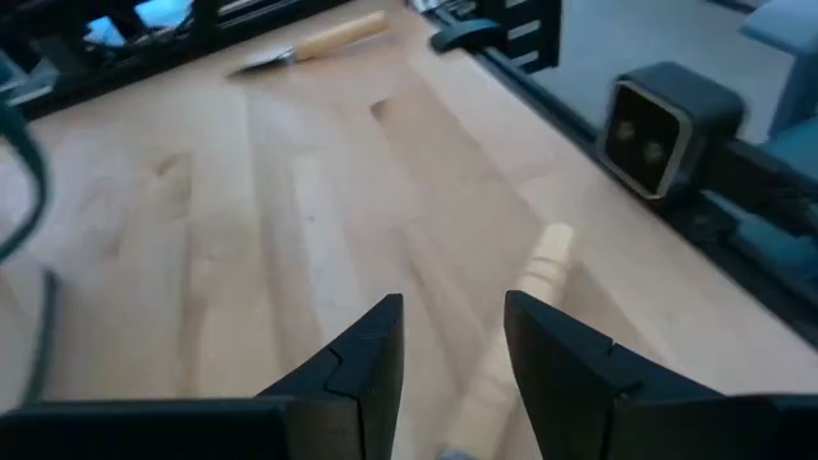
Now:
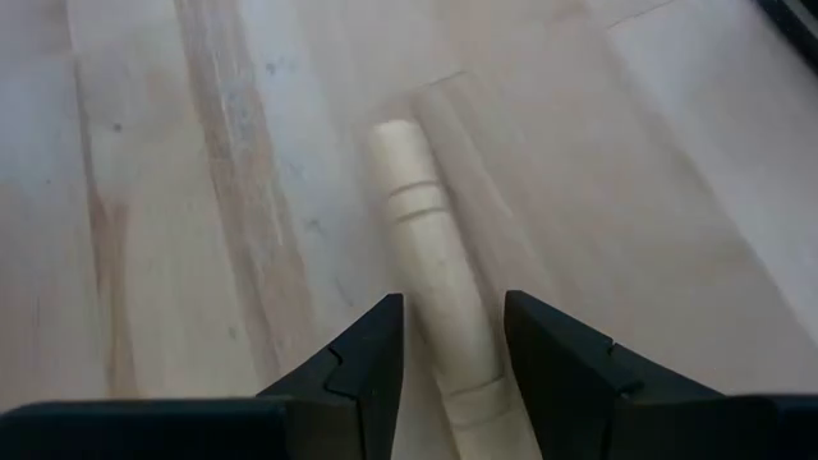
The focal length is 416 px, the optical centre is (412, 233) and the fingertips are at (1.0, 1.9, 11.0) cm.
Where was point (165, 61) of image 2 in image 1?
[245, 220]
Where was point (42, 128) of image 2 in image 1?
[161, 262]
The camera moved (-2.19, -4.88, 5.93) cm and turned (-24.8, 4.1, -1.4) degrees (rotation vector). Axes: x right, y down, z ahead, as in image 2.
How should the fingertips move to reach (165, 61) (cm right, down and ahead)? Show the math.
In image 1: (245, 220)
Lens distortion: small
Without the rotation = (245, 220) rotated by (24.8, -4.1, 1.4) degrees = (189, 15)
Shift in y = 15 - 61 = -46 px
Pixels from centre = 15 - 233 = -218 px
Depth = (focal length * move down - pixels from centre * move ahead) / shift = (416 * (-4.88) - (-218) * 5.93) / (-46) = (-2030.08 - (-1292.74)) / (-46) = -737.34 / (-46) = 16.0 cm
Right of the camera ≈ -9.6 cm
Down from the camera ≈ -6.8 cm
From the fingertips = (right, down, depth) - fingertips = (-9.6, -6.8, 16.0) - (1.0, 1.9, 11.0) = (-10.6, -8.7, 5.0) cm
Between the fingers? no
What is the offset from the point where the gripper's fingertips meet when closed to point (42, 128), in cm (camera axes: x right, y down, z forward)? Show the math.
In image 1: (161, 262)
Lens distortion: small
Without the rotation = (161, 262) rotated by (24.8, -4.1, 1.4) degrees = (99, 64)
Shift in y = 64 - 128 = -64 px
Pixels from centre = 64 - 233 = -169 px
Depth = (focal length * move down - pixels from centre * move ahead) / shift = (416 * (-4.88) - (-169) * 5.93) / (-64) = (-2030.08 - (-1002.17)) / (-64) = -1027.91 / (-64) = 16.1 cm
Right of the camera ≈ -14.5 cm
Down from the camera ≈ -4.1 cm
From the fingertips = (right, down, depth) - fingertips = (-14.5, -4.1, 16.1) - (1.0, 1.9, 11.0) = (-15.5, -6.0, 5.1) cm
Between the fingers? no
